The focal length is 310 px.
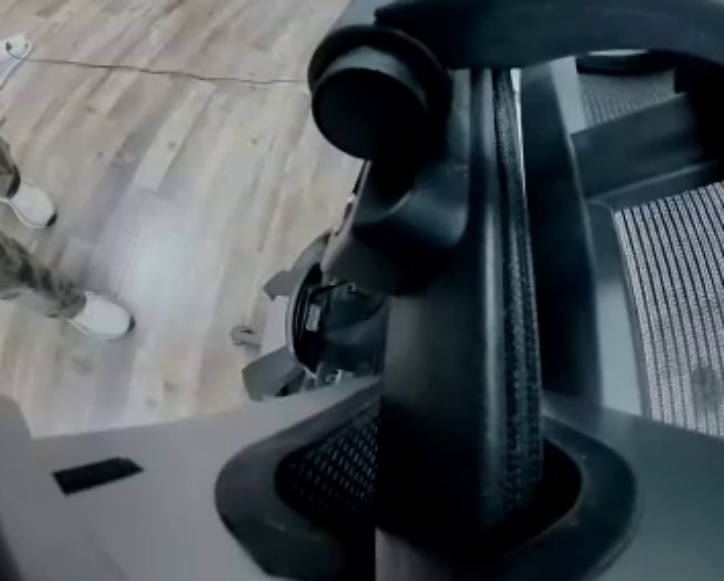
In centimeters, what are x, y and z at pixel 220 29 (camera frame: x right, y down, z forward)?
(-68.2, -107.3, 103.4)

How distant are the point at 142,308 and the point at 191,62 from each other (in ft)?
3.01

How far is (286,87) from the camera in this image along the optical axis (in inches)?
44.64

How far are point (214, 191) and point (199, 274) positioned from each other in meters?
0.27

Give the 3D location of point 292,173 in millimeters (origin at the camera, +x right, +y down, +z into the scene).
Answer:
(-268, -419, 1097)

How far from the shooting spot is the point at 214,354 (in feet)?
3.02

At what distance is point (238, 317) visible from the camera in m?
0.97

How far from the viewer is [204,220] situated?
0.95 meters

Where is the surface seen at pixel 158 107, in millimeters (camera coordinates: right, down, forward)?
(-746, -587, 907)

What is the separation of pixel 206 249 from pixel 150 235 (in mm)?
173

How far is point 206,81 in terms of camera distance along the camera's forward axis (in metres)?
0.99

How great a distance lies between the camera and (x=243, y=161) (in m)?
1.02

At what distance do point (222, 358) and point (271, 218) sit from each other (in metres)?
0.47

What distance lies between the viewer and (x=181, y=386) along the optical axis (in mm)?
867

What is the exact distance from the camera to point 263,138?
1.07 m

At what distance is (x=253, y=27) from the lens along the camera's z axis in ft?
3.62
